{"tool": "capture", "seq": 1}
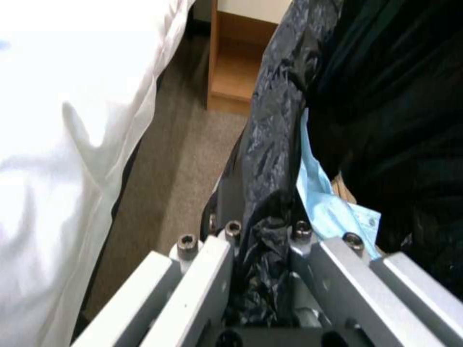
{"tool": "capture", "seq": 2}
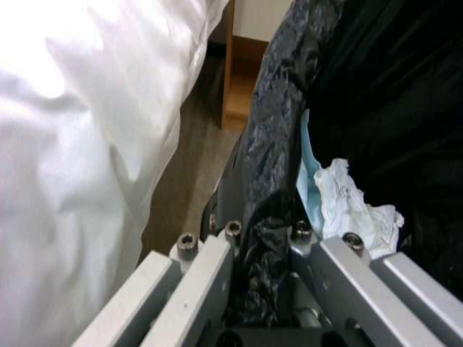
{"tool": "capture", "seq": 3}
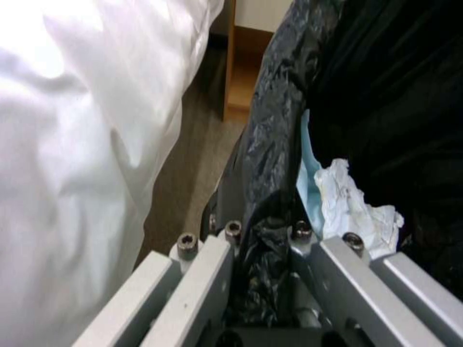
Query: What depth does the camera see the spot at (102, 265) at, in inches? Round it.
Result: 7
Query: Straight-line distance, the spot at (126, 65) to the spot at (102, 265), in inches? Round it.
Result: 4
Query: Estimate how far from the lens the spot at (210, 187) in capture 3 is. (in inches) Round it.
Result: 28
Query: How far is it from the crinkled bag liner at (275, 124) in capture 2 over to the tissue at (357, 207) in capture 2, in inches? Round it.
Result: 5
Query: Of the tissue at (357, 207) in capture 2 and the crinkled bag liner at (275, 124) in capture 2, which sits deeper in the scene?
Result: tissue
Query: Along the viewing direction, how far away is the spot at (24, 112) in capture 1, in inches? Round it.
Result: 5
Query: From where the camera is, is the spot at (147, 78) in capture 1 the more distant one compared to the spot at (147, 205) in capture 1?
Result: No
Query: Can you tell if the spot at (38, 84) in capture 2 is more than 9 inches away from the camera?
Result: No
